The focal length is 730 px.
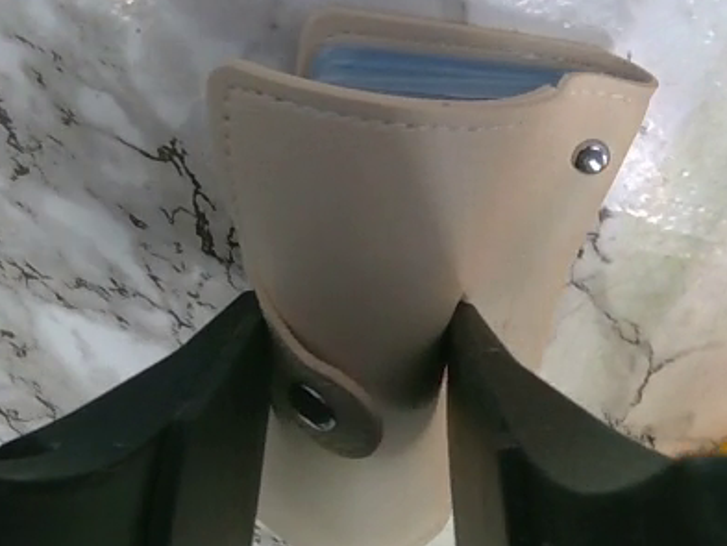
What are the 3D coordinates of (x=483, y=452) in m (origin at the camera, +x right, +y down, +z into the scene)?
(0.013, 0.019, 0.077)

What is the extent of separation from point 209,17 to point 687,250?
0.386ft

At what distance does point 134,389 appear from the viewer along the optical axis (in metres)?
0.10

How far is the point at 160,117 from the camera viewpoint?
0.445ft

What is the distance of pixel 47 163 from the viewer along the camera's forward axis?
0.14 m

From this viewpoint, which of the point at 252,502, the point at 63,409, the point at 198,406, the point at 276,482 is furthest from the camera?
the point at 63,409

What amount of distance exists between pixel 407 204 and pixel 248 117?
28mm

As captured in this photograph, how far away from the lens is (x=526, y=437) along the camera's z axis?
80 mm

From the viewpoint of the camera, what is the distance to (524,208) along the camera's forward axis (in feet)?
0.44

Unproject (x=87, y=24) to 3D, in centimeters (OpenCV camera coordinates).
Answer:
(-4.8, -4.3, 12.4)

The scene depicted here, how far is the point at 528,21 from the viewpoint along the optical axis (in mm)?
132

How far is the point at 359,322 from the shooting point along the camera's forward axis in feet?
0.41

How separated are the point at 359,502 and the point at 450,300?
4.9 centimetres

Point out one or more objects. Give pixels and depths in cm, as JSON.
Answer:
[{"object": "tan card holder", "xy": [418, 239], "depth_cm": 11.9}]

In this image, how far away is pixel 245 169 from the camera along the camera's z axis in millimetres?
116

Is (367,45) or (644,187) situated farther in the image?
(644,187)

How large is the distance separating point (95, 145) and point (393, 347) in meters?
0.07

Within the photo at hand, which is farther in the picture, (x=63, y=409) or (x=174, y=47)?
(x=63, y=409)
